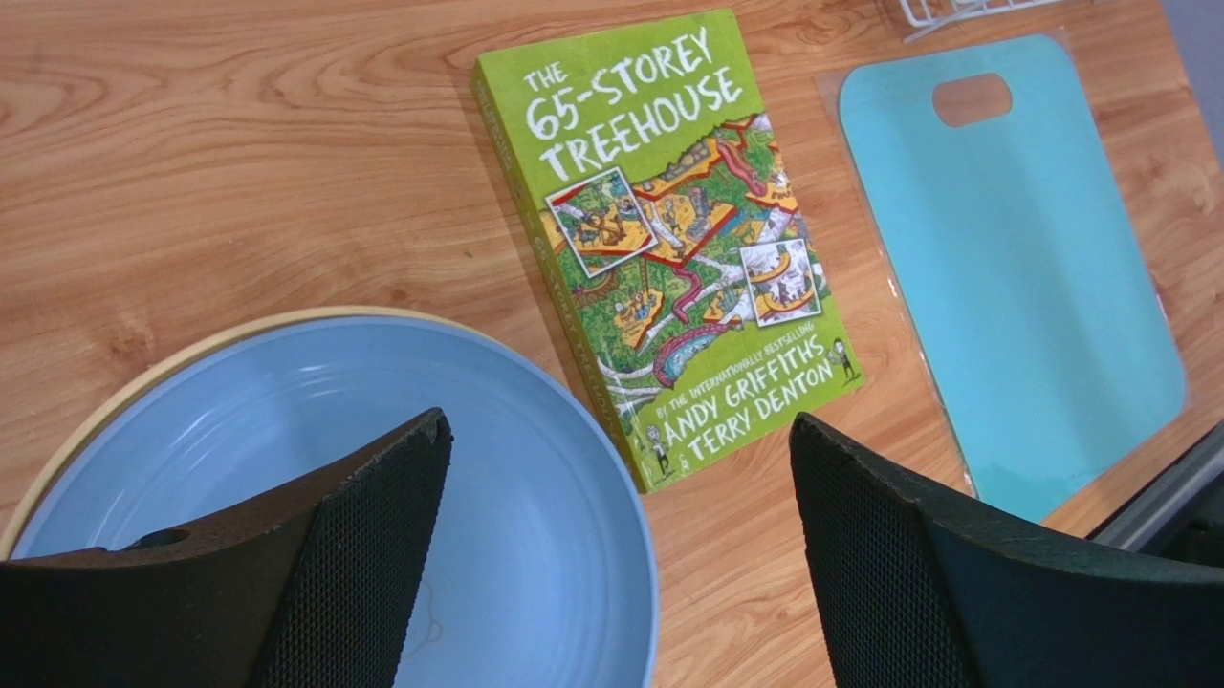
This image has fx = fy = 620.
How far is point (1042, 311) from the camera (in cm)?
41.4
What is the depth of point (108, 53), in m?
0.224
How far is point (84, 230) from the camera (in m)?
0.214
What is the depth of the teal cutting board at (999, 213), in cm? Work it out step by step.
True size ≈ 30.2 cm
Endpoints: (941, 53), (1095, 477)
Size in pixels = √((1095 − 941)² + (477 − 53)²) = 451 px
Depth = focal length × true size / size in pixels = 620 × 30.2 / 451 = 41.5 cm
